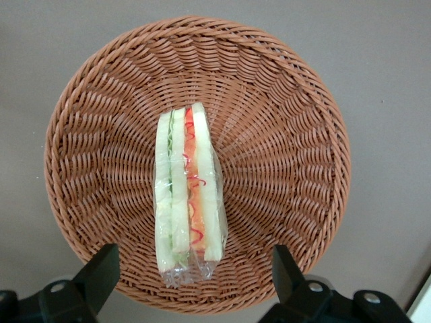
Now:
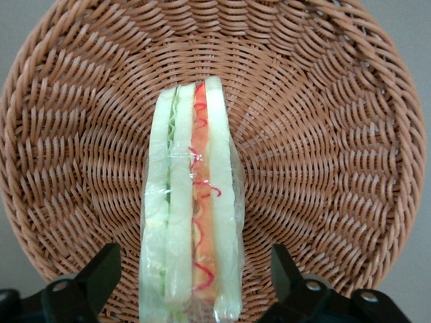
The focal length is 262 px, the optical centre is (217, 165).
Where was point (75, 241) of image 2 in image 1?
[102, 231]
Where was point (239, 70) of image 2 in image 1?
[216, 95]
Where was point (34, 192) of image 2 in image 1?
[71, 194]
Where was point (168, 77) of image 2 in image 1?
[165, 104]
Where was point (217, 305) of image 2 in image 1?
[206, 252]
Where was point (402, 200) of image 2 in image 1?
[336, 181]
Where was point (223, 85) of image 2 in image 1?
[206, 107]
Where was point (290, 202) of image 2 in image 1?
[263, 191]
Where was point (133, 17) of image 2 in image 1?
[137, 65]
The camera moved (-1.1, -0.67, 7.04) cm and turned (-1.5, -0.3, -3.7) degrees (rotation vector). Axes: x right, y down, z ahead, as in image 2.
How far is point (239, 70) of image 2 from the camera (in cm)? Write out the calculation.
Match in image 1: (216, 95)
Lens distortion: small
Without the rotation = (216, 95) rotated by (1.5, 0.3, 3.7) degrees = (222, 88)
Parallax in y = 88 - 70 = 18 px
Pixels from centre = 88 - 165 = -77 px
Depth = (focal length * move down - pixels from centre * move ahead) / parallax = (262 * (-0.67) - (-77) * 7.04) / 18 = (-175.54 - (-542.08)) / 18 = 366.54 / 18 = 20.4 cm
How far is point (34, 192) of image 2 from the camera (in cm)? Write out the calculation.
Match in image 1: (71, 194)
Lens distortion: small
Without the rotation = (71, 194) rotated by (1.5, 0.3, 3.7) degrees = (72, 178)
Parallax in x = 72 - 34 = 38 px
Pixels from centre = 72 - 217 = -145 px
Depth = (focal length * move right - pixels from centre * move ahead) / parallax = (262 * (-1.1) - (-145) * 7.04) / 38 = (-288.2 - (-1020.8)) / 38 = 732.6 / 38 = 19.3 cm
